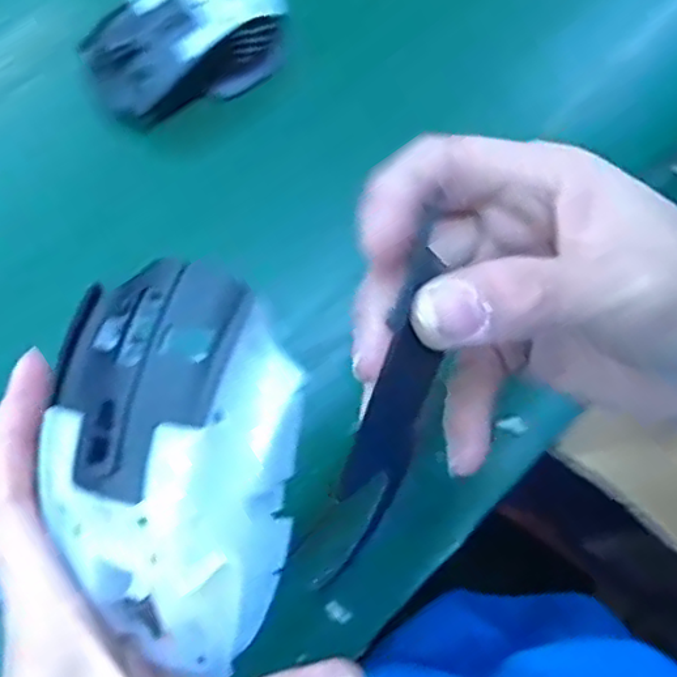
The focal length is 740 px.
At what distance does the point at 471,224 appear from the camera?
20.7cm

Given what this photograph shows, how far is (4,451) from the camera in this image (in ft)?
0.65

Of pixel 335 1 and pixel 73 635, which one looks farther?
pixel 335 1

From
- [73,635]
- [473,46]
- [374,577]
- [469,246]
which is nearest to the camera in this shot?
[73,635]

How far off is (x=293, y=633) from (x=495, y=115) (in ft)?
1.34

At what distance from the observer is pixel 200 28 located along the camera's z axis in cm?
37.2

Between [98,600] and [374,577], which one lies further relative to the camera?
[374,577]

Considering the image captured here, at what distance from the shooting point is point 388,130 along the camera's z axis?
61.0 cm

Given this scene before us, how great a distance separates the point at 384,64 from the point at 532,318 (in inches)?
18.50

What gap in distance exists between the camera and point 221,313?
0.19 m

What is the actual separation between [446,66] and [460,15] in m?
0.04

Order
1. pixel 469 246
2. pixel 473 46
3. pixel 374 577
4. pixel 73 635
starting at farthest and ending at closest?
1. pixel 473 46
2. pixel 374 577
3. pixel 469 246
4. pixel 73 635

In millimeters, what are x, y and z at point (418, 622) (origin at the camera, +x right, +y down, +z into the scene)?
(47, 176, 471)

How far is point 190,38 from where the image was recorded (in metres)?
0.37

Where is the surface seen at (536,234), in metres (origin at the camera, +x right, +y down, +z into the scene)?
(0.051, -0.028, 0.205)

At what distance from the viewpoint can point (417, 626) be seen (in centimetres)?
46.8

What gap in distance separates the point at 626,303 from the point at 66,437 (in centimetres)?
14.4

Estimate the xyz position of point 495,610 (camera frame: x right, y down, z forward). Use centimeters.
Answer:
(9.2, 16.5, 46.8)

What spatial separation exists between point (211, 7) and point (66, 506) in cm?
28.9

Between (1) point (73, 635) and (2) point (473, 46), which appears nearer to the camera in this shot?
(1) point (73, 635)

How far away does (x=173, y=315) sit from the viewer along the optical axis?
0.619 feet

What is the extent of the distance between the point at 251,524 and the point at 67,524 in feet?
0.17

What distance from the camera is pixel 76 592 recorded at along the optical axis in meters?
0.19
